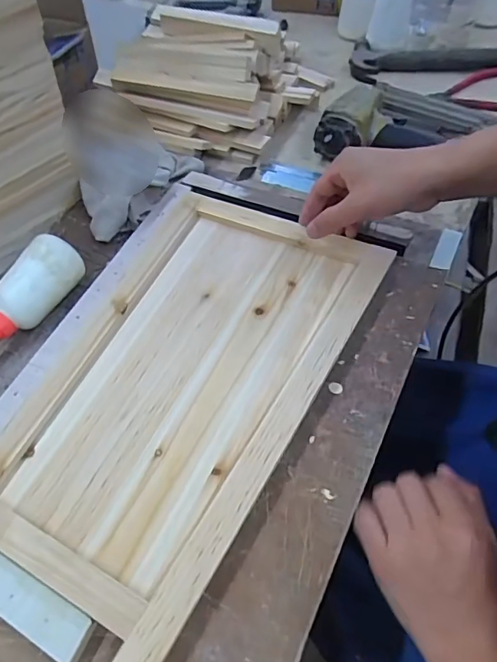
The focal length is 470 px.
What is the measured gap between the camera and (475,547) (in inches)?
13.47

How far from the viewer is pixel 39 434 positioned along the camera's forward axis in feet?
1.290

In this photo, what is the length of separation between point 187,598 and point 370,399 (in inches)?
8.85

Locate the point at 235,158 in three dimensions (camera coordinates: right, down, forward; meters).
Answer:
(-0.020, -0.235, 0.647)

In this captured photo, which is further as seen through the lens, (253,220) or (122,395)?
(253,220)

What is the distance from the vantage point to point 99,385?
42.4 cm

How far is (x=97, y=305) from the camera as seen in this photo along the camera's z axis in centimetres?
47.1

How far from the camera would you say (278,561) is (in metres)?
0.349

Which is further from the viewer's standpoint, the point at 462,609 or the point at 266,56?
the point at 266,56

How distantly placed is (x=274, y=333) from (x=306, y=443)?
0.373ft

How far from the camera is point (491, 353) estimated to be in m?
1.160

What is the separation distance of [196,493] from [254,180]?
421 millimetres

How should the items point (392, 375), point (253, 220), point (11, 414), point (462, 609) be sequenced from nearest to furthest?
point (462, 609) → point (11, 414) → point (392, 375) → point (253, 220)

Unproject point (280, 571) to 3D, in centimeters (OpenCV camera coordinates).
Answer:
(2.3, 17.8, 34.4)

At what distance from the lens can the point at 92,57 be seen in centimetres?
73.0

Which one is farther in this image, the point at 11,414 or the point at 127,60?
the point at 127,60

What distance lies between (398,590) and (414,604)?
1.3cm

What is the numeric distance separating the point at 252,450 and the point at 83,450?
0.144 meters

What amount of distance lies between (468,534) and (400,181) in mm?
286

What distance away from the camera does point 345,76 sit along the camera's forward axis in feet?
2.495

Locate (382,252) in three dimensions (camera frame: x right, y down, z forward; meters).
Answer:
(0.139, -0.082, 0.512)

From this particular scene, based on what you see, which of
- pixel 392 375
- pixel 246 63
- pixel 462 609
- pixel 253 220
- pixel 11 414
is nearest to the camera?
pixel 462 609

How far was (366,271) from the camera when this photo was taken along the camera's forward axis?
497mm
